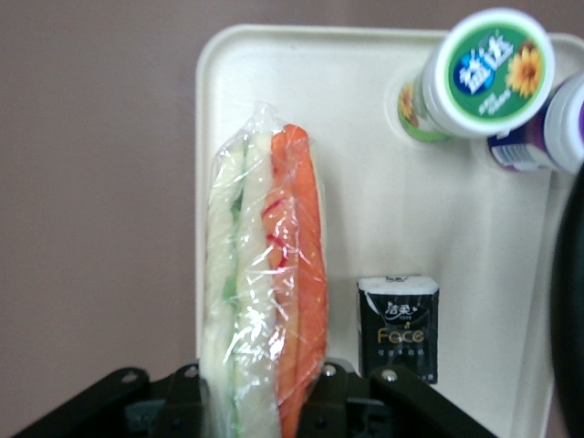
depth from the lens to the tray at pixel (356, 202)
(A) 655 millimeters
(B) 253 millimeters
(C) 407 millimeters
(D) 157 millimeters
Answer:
B
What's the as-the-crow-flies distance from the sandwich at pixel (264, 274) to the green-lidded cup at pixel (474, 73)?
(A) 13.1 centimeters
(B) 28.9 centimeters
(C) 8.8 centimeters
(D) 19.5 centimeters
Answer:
A
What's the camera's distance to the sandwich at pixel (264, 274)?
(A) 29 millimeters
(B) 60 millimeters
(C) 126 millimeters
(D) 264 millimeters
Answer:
C
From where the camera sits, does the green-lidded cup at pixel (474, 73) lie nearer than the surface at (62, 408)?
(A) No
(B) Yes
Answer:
A
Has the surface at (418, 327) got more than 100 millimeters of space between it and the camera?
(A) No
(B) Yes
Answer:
B
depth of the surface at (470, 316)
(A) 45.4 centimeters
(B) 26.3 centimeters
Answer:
B
